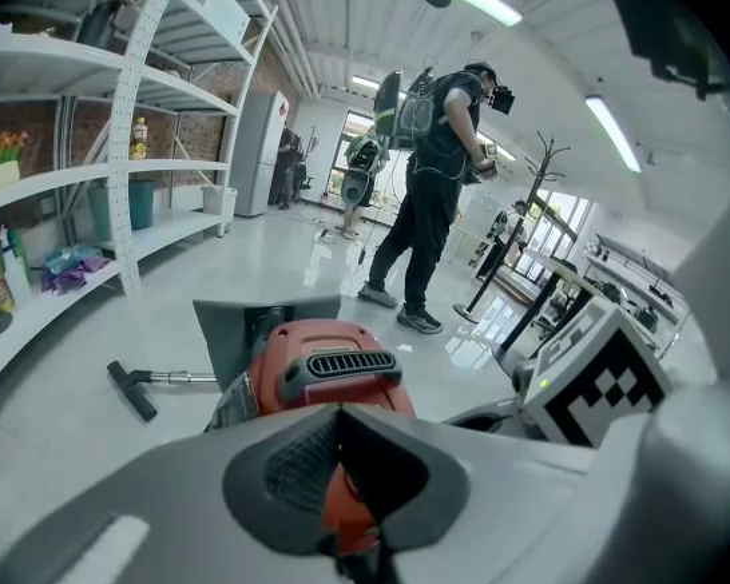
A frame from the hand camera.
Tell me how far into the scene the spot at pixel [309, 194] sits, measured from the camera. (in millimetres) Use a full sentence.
From where the picture was taken, the spot at pixel [309, 194] is about 4538 millimetres away.
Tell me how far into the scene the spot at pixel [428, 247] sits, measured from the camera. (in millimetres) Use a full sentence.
From where the picture was taken, the spot at pixel [428, 247] is about 1101 millimetres away.
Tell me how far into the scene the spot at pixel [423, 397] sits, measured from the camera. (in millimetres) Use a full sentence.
From where the picture was taken, the spot at pixel [423, 397] is about 760 millimetres away.
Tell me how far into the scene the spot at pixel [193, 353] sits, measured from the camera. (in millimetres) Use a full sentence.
From where the picture was taken, the spot at pixel [193, 353] is about 532 millimetres away.
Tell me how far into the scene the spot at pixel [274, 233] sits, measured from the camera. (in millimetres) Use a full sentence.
From where the picture was taken, the spot at pixel [274, 233] is about 1909 millimetres away.
